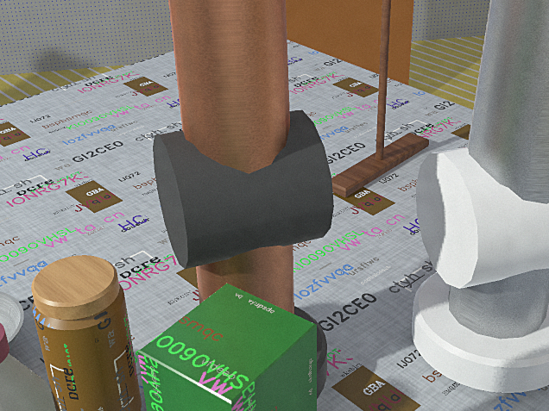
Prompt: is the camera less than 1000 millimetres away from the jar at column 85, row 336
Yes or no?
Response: Yes.

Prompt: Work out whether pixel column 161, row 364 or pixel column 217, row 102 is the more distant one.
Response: Pixel column 217, row 102.

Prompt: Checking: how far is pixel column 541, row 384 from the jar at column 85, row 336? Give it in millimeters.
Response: 354 millimetres.

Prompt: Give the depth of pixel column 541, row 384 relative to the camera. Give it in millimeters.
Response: 644 millimetres.

